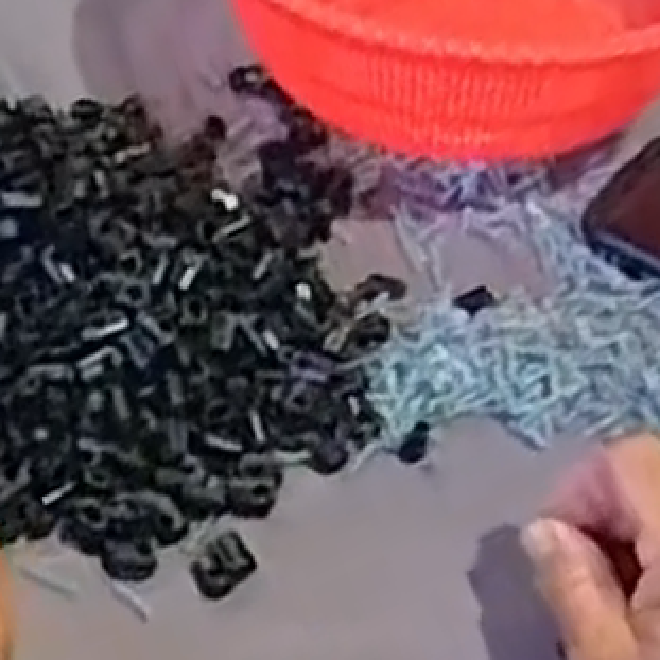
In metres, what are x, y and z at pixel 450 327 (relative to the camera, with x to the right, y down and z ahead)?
(0.043, -0.001, 0.553)

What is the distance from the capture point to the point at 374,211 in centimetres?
60.3

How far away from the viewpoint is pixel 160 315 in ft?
1.731

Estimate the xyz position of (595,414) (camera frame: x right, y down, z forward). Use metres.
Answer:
(0.094, 0.030, 0.547)

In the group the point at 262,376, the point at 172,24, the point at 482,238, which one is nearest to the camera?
the point at 262,376

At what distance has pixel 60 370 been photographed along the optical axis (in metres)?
0.510

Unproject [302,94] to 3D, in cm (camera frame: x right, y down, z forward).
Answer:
(-1.1, -9.4, 62.1)

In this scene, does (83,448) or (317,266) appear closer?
(83,448)

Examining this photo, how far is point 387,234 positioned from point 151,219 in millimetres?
96

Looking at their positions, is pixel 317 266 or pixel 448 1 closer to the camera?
pixel 317 266

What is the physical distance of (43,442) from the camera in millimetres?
500

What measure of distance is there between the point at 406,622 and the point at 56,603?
0.108m

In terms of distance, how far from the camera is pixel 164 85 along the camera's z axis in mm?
649

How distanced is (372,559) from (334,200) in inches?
6.32

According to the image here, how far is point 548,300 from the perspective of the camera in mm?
579

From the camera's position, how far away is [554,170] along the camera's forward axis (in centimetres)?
63.8

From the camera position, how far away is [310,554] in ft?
1.621

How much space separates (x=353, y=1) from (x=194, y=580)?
0.306m

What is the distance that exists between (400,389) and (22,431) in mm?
129

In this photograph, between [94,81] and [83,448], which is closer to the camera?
[83,448]

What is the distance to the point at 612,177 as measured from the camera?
628mm

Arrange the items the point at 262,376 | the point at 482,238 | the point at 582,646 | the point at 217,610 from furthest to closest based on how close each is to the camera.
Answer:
the point at 482,238 > the point at 262,376 > the point at 217,610 > the point at 582,646

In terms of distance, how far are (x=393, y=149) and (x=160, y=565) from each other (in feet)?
0.713
